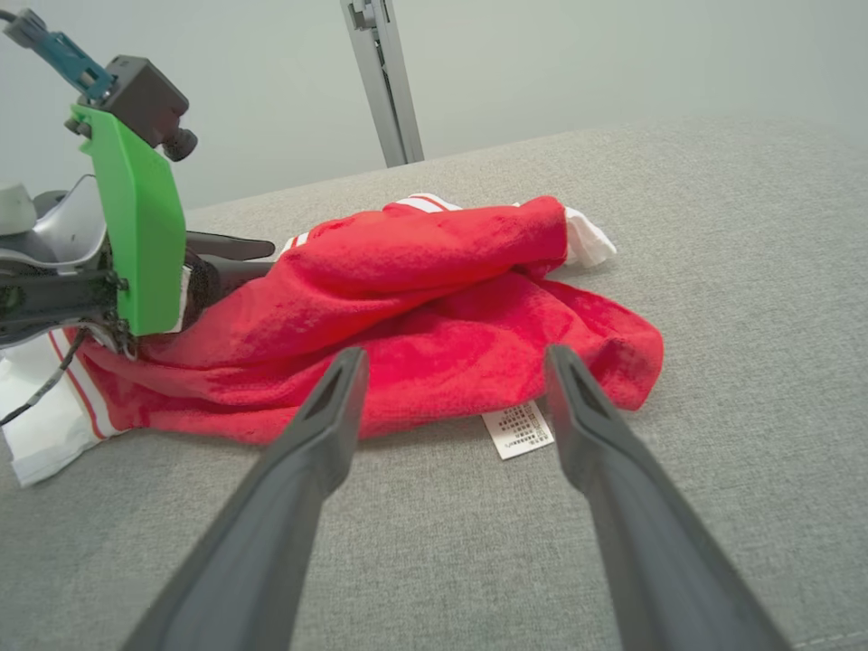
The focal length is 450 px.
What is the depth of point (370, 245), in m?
0.21
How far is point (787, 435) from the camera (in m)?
0.18
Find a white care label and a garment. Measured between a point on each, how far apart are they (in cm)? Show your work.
White care label: at (517, 428), depth: about 20.7 cm
Garment: at (413, 283), depth: about 21.5 cm
Difference in the image plane: about 8.3 cm
Depth difference = 21.5 - 20.7 = 0.8 cm
Total distance = sqrt(difference in the image plane^2 + depth difference^2) = sqrt(8.3^2 + 0.8^2) = 8.3 cm
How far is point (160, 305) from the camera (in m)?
0.20
